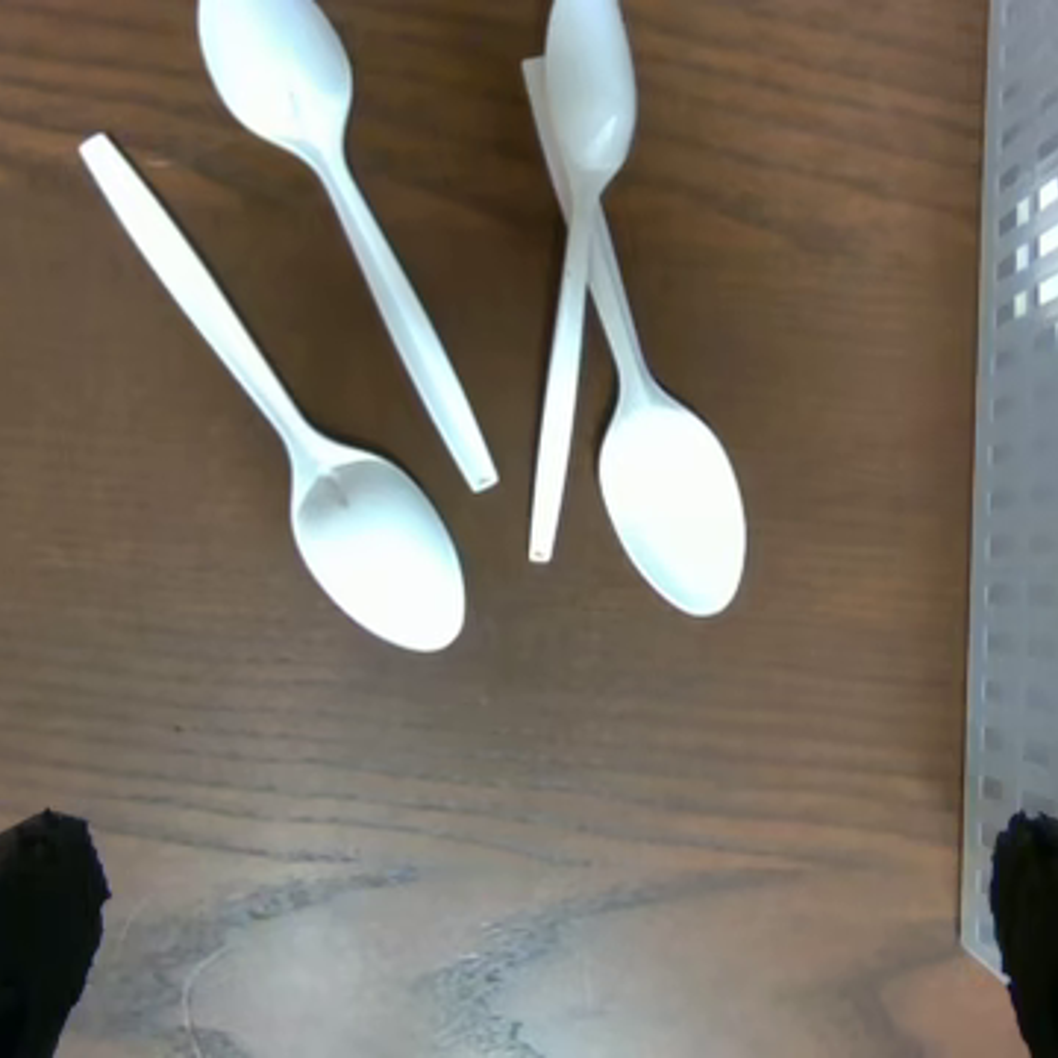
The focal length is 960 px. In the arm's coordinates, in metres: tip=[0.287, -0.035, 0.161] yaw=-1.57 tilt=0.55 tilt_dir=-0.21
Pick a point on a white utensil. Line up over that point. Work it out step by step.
White utensil: pixel (374, 545)
Where the gripper would land: (451, 704)
Gap right in the image ≈ -0.021 m
Gap up in the image ≈ 0.044 m
Image right, in the arm's axes = (cos(yaw), sin(yaw)) = (cos(-1.57), sin(-1.57)) = (0.001, -1.000)
Image up, in the arm's axes = (-sin(yaw), cos(yaw)) = (1.000, 0.001)
Move = gap right · image right + gap up · image up = -0.021 · (0.001, -1.000) + 0.044 · (1.000, 0.001) = (0.044, 0.021) m
Target = tip + move = (0.287, -0.035) + (0.044, 0.021) = (0.331, -0.014) m
Length of the move = √(0.044² + 0.021²) = 0.049 m
Already lined up (within 0.02 m)? 0.049 ≥ 0.02, so no
